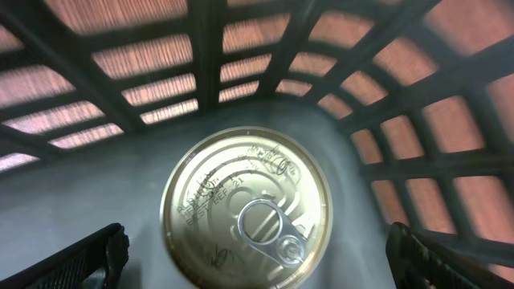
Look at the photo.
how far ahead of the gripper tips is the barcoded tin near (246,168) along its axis Around 3.3 centimeters forward.
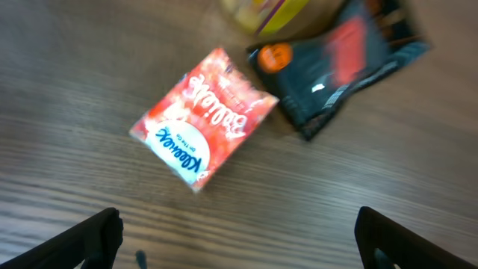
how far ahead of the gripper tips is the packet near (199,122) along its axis Around 5.0 centimeters forward.
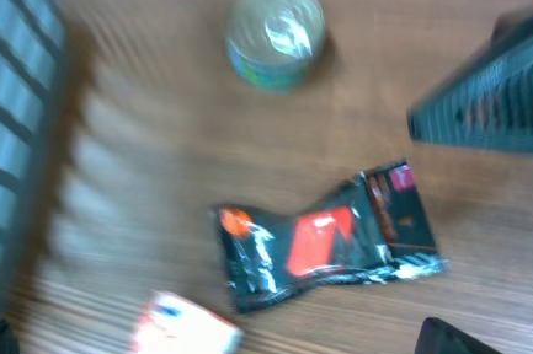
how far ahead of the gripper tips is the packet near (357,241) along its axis Around 16.5 centimeters forward.
